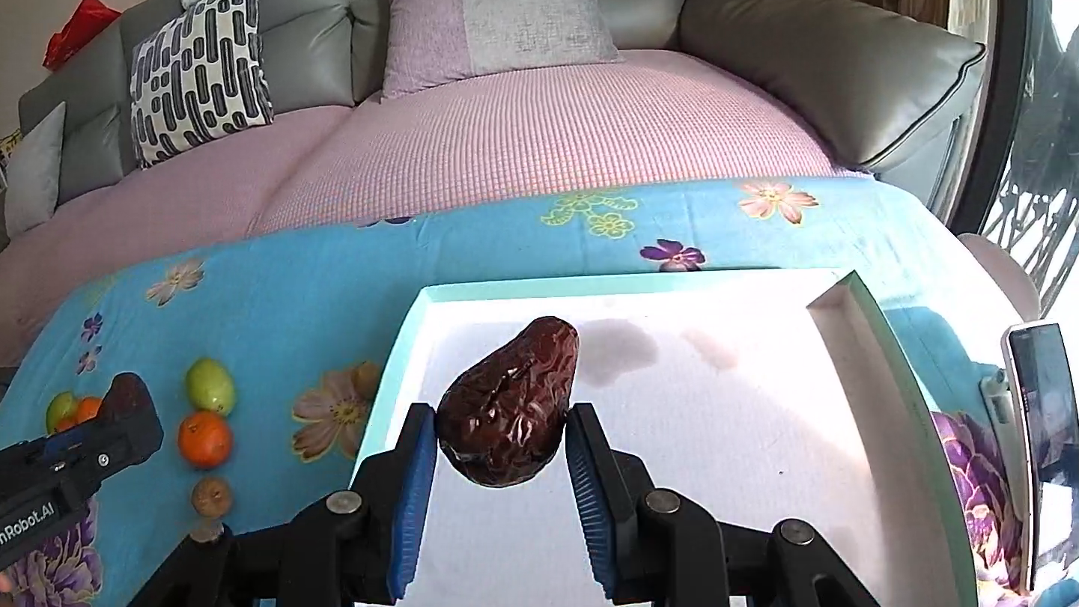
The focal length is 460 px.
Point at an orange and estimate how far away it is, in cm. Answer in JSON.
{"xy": [205, 437], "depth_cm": 23.9}
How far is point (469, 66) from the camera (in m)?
0.689
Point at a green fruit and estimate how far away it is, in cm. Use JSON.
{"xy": [209, 383], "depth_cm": 27.0}
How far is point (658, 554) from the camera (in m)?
0.069
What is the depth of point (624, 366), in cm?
25.7
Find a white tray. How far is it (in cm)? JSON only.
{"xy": [758, 403], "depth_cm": 21.9}
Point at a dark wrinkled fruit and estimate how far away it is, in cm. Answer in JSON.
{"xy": [500, 420], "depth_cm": 11.0}
